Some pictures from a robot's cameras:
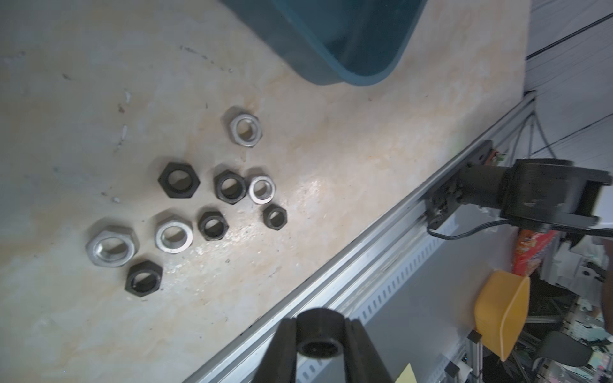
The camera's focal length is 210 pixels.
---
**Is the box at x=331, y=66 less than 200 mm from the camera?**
yes

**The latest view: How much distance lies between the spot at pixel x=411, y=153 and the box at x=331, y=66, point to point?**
209 mm

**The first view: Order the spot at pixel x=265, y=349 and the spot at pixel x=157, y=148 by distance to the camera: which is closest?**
the spot at pixel x=157, y=148

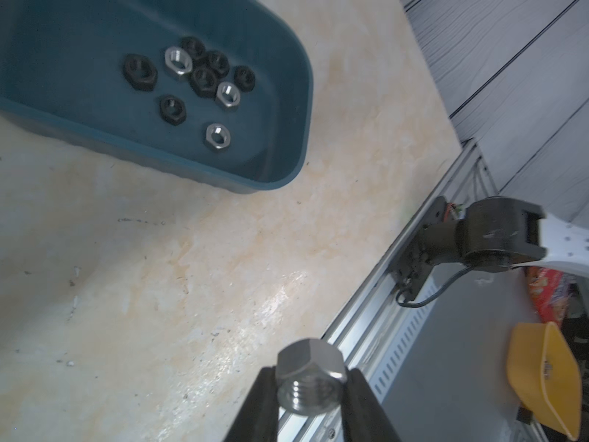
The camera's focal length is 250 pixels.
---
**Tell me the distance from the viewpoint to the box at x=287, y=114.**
278 mm

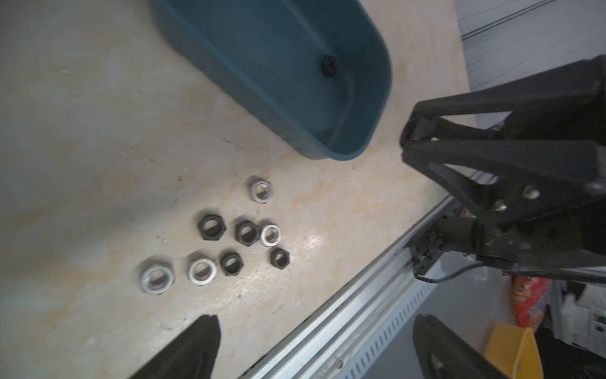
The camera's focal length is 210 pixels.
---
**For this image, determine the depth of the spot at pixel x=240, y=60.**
227 mm

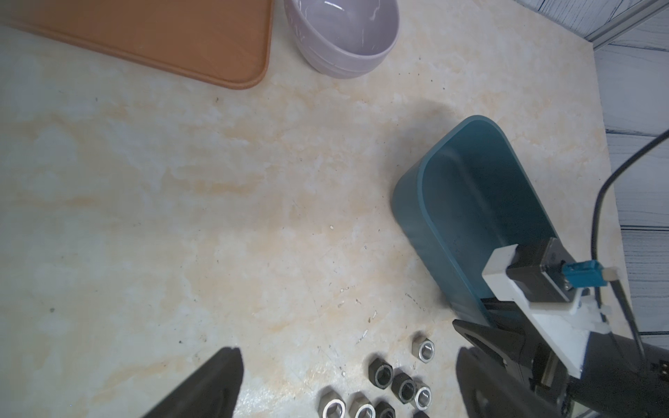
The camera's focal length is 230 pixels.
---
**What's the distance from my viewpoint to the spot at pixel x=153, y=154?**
197 mm

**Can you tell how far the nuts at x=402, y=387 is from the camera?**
263 mm

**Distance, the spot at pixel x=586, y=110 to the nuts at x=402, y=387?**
669 mm

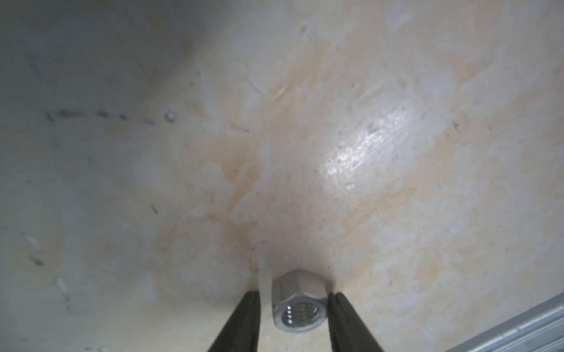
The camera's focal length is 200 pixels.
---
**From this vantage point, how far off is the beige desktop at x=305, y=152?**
67 mm

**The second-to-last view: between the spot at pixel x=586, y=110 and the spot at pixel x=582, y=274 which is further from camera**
the spot at pixel x=586, y=110

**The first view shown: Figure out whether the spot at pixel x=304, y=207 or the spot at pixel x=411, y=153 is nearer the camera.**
the spot at pixel x=304, y=207

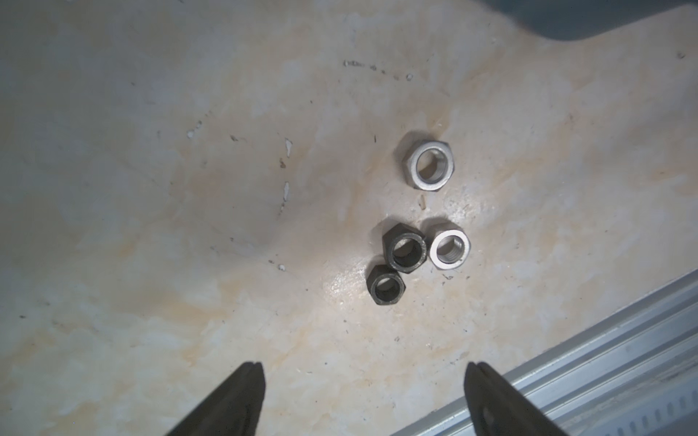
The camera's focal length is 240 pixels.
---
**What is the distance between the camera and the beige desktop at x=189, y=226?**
135 mm

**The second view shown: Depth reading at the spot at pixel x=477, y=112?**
570 mm

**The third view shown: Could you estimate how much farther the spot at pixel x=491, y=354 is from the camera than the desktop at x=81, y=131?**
360 mm

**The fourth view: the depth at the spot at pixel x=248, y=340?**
211 mm

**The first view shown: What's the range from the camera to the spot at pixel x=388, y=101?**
255 mm

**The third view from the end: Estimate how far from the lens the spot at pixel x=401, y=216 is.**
260 mm

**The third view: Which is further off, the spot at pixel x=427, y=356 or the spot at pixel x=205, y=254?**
the spot at pixel x=205, y=254

